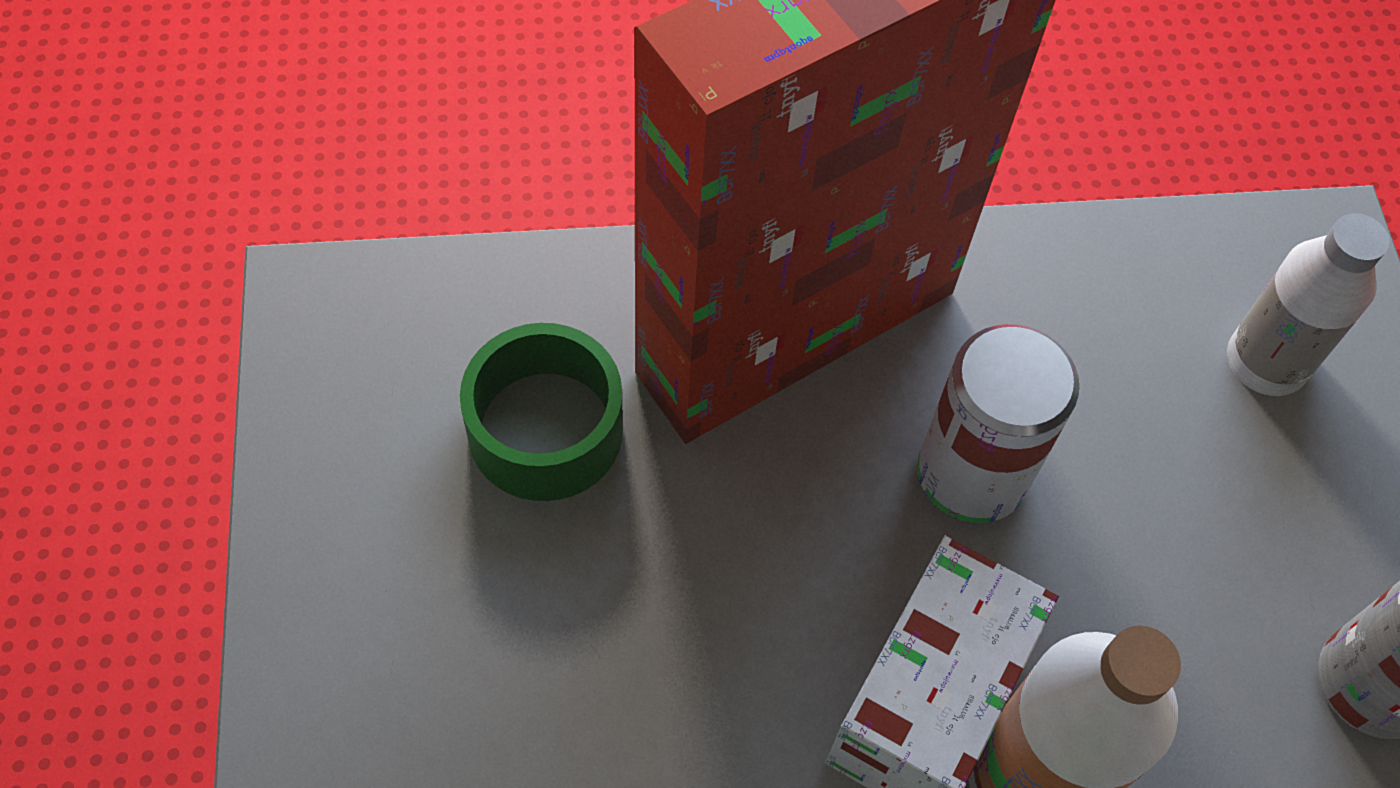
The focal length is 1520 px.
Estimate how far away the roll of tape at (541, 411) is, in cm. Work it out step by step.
Physical size ≈ 10.1 cm
Edges: (541, 323), (541, 500)
Size in the image = 500 - 323 = 177 px
Depth = focal length · physical size / size in the image = 1520 · 10.1 / 177 = 86.7 cm
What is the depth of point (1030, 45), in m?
0.741
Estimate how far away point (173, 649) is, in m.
1.484
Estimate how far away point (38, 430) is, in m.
1.587
